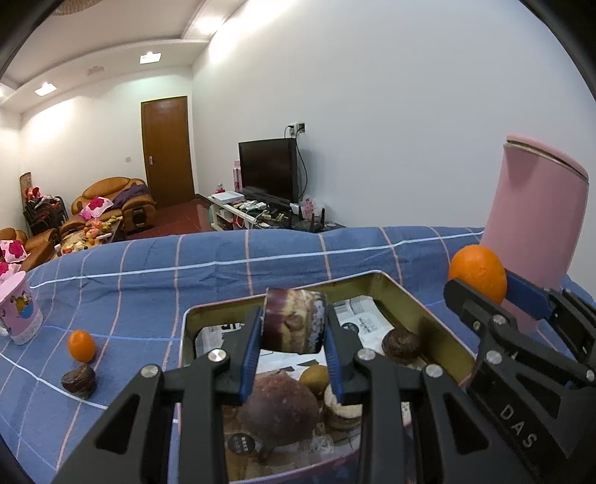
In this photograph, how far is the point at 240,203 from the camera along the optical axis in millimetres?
1896

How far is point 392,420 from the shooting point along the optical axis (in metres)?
0.047

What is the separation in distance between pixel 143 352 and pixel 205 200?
4072 millimetres

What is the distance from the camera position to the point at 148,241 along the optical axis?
0.273 m

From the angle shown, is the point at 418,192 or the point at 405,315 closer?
the point at 405,315

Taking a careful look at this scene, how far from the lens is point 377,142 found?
103.5cm

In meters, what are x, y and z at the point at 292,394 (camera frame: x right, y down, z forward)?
(0.001, 0.081, 0.115)

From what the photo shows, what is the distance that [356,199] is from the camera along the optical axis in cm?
127.3

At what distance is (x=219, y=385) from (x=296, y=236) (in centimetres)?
22.5

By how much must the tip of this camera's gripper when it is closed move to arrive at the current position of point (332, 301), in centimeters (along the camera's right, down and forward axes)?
(4.3, 1.5, 10.4)

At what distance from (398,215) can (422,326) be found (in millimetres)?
1042

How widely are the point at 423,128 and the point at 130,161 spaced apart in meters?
4.192

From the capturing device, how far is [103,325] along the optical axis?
203 mm

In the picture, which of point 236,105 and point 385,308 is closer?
point 385,308

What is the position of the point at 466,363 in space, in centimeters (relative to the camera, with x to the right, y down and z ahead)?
(13.3, 8.2, 12.0)

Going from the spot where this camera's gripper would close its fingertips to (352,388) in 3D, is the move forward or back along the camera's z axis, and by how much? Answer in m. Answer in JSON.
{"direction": "back", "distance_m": 0.064}

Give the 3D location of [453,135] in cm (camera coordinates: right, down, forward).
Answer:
(70.2, -51.7, 70.1)

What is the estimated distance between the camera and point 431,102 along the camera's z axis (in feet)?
2.337

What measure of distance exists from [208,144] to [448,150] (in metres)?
3.218

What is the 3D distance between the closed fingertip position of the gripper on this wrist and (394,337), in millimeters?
104

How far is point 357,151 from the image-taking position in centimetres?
115.8

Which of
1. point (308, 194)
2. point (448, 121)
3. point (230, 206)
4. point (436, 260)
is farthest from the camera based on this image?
point (230, 206)

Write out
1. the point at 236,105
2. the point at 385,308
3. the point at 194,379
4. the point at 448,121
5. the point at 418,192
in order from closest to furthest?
the point at 194,379 < the point at 385,308 < the point at 448,121 < the point at 418,192 < the point at 236,105

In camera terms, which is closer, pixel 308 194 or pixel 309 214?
pixel 309 214

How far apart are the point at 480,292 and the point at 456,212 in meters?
0.984

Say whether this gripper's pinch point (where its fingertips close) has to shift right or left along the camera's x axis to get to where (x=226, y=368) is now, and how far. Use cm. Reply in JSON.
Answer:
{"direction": "left", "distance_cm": 2.3}

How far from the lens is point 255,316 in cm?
10.3
